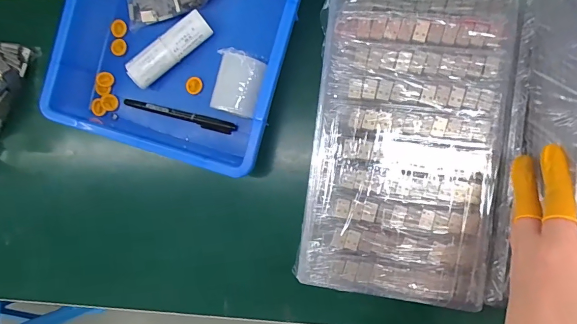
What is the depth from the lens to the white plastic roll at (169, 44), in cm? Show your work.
Opposite edges: (131, 80), (205, 20)
Real span across the line of sight ≈ 10.9 cm
Apparent span = √((205 − 131)² + (80 − 20)²) = 95 px
Focal length ≈ 380 px
Distance from the camera = focal length × real span / apparent span = 380 × 10.9 / 95 = 43.6 cm
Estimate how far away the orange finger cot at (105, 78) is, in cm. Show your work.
Opposite edges: (95, 79), (115, 79)
Real span across the line of sight ≈ 2.3 cm
Apparent span = 115 − 95 = 20 px
Distance from the camera = focal length × real span / apparent span = 380 × 2.3 / 20 = 43.7 cm
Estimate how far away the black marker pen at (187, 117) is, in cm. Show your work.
Opposite edges: (123, 101), (236, 130)
Real span across the line of sight ≈ 13.6 cm
Apparent span = √((236 − 123)² + (130 − 101)²) = 117 px
Distance from the camera = focal length × real span / apparent span = 380 × 13.6 / 117 = 44.2 cm
